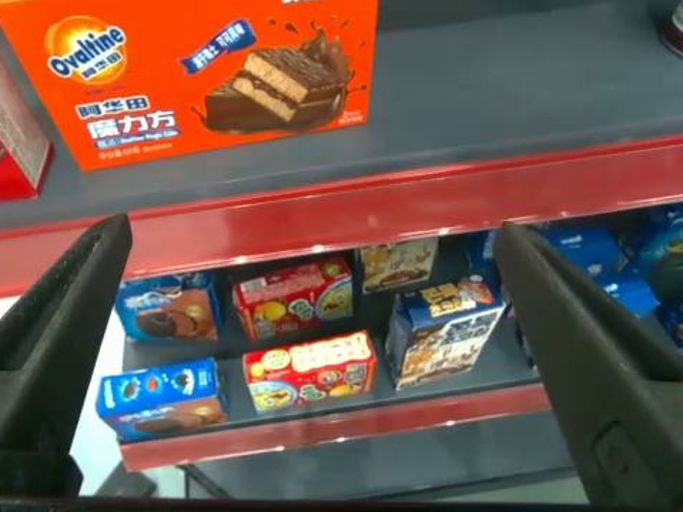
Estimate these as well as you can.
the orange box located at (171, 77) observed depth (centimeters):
19.1
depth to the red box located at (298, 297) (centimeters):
54.3
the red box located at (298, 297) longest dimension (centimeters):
13.5
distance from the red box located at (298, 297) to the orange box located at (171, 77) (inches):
14.8
